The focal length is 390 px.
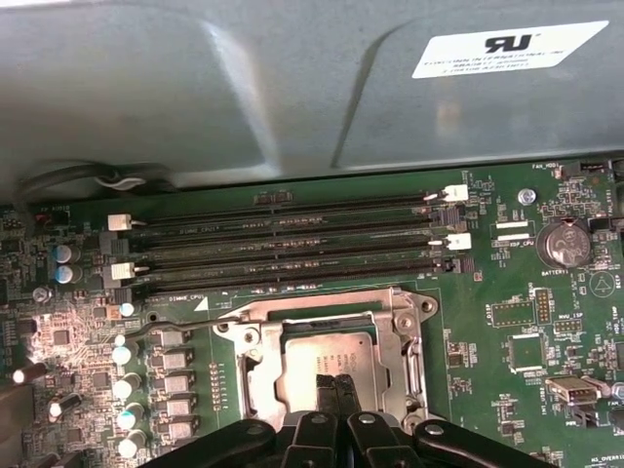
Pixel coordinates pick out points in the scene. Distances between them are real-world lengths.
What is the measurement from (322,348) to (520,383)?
9.5 cm

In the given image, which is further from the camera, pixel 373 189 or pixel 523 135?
pixel 373 189

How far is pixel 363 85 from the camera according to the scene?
0.08 meters

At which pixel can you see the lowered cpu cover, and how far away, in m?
(322, 312), 0.175 m

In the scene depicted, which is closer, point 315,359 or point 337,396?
point 337,396

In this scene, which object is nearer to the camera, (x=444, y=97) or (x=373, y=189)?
(x=444, y=97)

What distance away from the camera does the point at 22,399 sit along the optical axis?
16.8 cm

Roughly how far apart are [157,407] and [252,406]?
4.4 centimetres

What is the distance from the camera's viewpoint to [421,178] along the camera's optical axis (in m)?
0.18

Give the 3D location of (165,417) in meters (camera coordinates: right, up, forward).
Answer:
(-0.067, -0.082, 0.174)

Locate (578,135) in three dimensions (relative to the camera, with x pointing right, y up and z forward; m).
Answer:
(0.103, 0.040, 0.147)

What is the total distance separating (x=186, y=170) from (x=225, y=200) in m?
0.02

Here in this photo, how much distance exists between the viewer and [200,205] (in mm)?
177

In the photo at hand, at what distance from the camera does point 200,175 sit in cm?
17.1

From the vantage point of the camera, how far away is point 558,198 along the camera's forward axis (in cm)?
18.0

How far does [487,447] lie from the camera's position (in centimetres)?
9.3

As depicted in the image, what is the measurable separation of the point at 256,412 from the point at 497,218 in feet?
0.46

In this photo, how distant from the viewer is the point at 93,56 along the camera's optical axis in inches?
2.72
